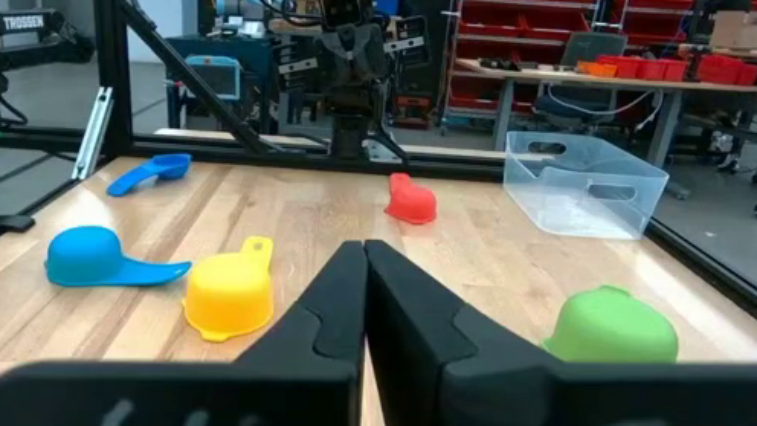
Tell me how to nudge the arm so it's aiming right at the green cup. Right by 18.8 cm, down by 15.4 cm
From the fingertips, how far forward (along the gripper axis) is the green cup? ~17.3 cm
